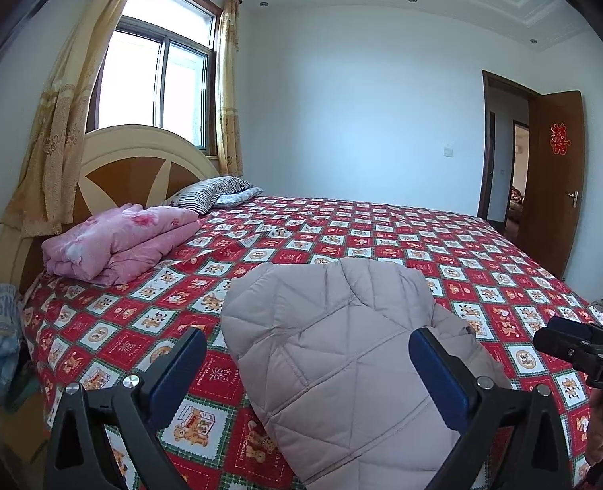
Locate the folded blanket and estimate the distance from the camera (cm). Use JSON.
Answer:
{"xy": [117, 243], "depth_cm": 54.4}

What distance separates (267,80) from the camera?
211.0 centimetres

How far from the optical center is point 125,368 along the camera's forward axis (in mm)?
277

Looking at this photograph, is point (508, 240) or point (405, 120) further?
point (508, 240)

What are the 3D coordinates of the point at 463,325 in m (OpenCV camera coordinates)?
(0.213, 0.103, 0.259)

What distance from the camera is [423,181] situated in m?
2.160

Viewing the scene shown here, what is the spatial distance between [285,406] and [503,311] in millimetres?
546

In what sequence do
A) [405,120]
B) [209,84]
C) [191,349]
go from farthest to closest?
1. [405,120]
2. [209,84]
3. [191,349]

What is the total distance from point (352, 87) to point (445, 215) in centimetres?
156.4

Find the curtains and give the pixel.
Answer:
[53, 135]

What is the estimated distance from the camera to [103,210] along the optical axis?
2.998 feet

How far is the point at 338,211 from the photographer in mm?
1240

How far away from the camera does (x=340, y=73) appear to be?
1.954m

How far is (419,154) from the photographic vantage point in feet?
6.820

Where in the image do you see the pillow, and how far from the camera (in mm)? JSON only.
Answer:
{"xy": [209, 191], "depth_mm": 1289}

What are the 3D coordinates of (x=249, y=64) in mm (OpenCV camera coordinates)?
(-561, -1944, 2057)

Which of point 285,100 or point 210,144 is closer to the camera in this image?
point 210,144

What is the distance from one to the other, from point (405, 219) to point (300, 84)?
180.9 centimetres

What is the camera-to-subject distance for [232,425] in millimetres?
229

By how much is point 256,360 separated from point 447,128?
257.5 cm
